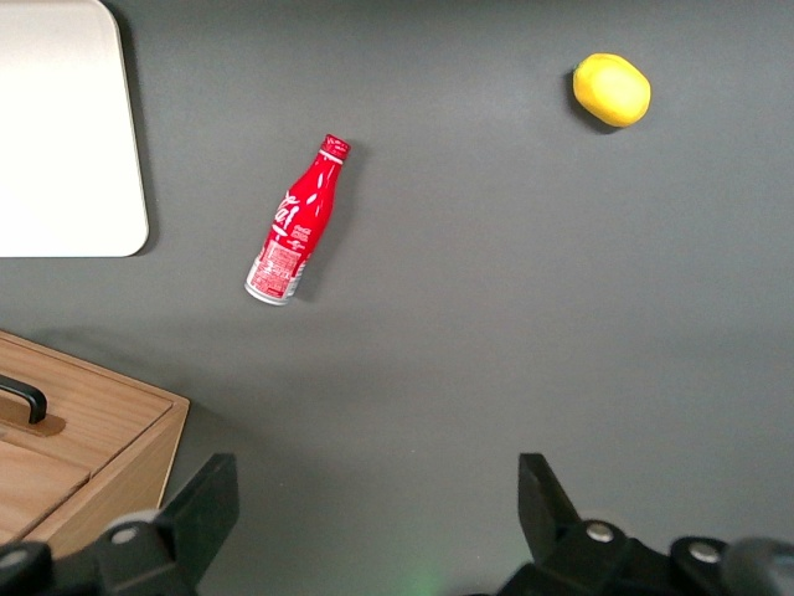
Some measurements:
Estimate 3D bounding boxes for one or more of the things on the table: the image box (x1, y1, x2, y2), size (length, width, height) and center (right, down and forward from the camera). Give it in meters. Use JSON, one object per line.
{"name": "yellow lemon", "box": [573, 53, 651, 127], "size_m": [0.078, 0.055, 0.037], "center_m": [0.213, -0.209, 0.479]}
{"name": "red bottle", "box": [244, 134, 350, 305], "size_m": [0.184, 0.051, 0.047], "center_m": [-0.100, -0.082, 0.512]}

